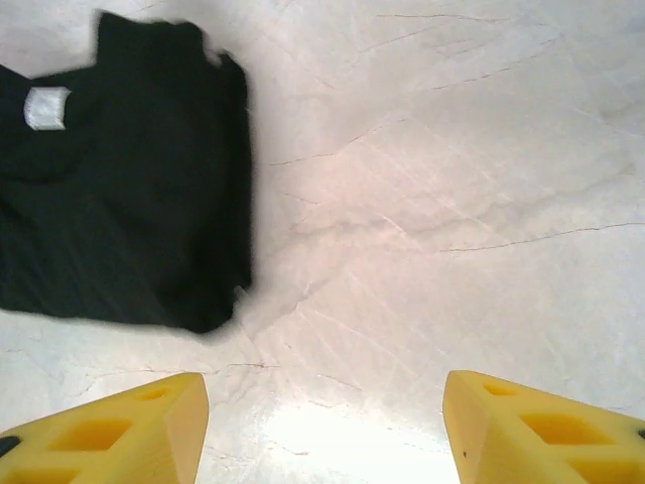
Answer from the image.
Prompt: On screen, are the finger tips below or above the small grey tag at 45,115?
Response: In the frame, the finger tips are below the small grey tag at 45,115.

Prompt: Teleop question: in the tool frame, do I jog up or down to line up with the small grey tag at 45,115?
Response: The gripper should go up.

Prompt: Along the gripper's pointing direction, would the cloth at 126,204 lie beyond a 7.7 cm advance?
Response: Yes.

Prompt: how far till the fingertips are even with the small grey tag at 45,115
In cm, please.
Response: About 19.3 cm, forward only.

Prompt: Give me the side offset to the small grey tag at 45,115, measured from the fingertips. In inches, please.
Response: Should be 6.9 in left.

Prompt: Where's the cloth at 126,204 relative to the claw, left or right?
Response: From what I can see, left.

